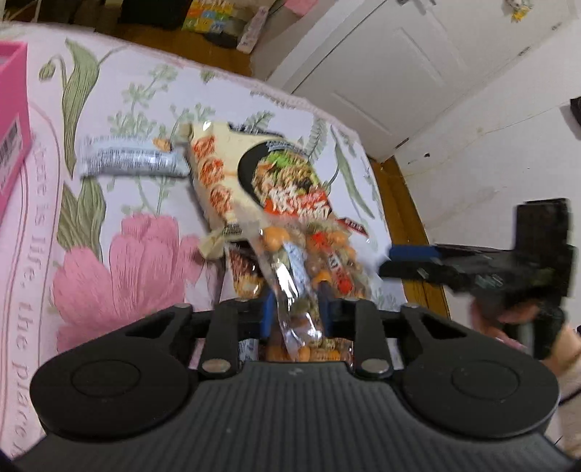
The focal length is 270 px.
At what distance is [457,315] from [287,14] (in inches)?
73.92

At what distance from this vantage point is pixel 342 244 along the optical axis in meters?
0.253

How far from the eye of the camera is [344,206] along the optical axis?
1.257 ft

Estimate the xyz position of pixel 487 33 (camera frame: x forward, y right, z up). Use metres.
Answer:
(0.877, 1.023, 1.011)

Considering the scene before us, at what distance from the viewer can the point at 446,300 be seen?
131.4 centimetres

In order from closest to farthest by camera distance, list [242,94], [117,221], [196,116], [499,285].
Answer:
[499,285] → [117,221] → [196,116] → [242,94]

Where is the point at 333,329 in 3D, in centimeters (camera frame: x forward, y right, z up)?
(10.4, 1.6, -4.3)

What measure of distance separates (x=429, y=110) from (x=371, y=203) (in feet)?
4.441

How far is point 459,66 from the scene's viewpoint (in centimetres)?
109.8

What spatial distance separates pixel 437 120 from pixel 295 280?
5.693 feet

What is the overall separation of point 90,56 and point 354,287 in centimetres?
42.8

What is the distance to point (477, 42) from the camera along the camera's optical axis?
3.073 ft

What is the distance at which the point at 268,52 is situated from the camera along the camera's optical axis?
48.35 inches

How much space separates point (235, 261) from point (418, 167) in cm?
166.7

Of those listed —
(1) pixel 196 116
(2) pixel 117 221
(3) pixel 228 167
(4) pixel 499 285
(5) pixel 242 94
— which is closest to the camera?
(4) pixel 499 285

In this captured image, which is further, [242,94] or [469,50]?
[469,50]

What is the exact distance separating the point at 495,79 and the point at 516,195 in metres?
0.741

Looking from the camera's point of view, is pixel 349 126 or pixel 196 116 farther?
pixel 349 126

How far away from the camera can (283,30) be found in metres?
1.138

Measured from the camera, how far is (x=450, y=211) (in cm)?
139.0

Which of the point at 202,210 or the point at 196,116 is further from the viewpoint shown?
the point at 196,116

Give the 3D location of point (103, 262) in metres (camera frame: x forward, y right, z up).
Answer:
(0.163, -0.141, -0.028)

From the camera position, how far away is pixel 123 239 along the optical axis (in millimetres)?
182
